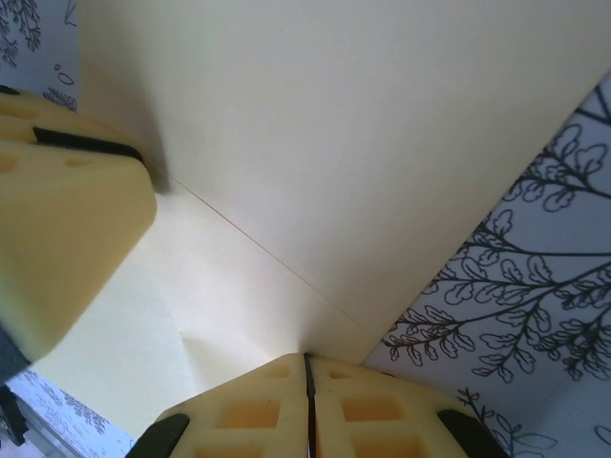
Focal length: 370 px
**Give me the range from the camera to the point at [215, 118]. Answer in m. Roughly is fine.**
Relative to the camera, the point at [215, 118] sits at a depth of 0.08 meters.

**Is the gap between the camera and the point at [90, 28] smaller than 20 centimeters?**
Yep.

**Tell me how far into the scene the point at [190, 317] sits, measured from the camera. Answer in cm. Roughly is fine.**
The point at [190, 317] has a depth from the camera of 11 centimeters.

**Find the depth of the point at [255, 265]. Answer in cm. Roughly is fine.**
Seen from the camera, the point at [255, 265] lies at a depth of 9 centimeters.

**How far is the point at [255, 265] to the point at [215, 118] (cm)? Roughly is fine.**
As the crow flies, the point at [255, 265] to the point at [215, 118] is 3 centimeters.

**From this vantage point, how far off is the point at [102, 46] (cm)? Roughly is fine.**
The z-distance from the camera to the point at [102, 46] is 8 centimeters.

